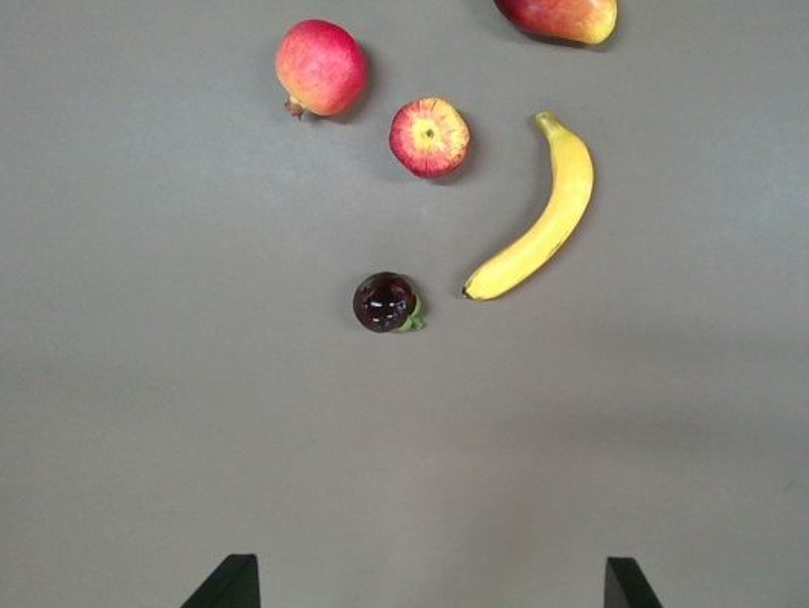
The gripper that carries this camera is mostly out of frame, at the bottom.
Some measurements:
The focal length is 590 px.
The apple at pixel (432, 137) is located 44.9cm from the end effector's fingertips.
